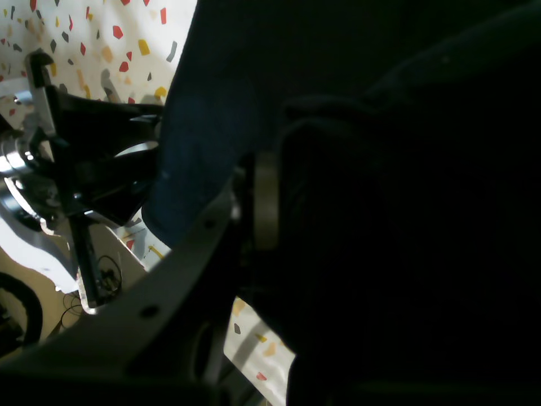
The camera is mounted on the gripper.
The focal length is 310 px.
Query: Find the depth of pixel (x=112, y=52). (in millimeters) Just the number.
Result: 251
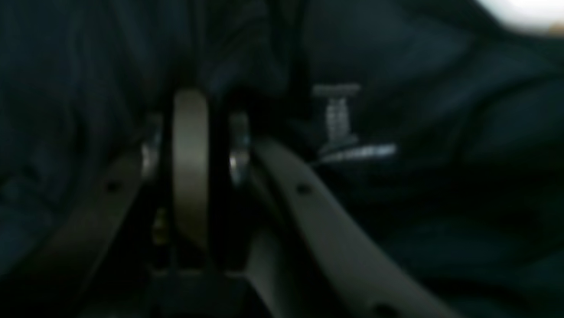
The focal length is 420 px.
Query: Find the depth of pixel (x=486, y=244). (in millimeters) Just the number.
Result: 146
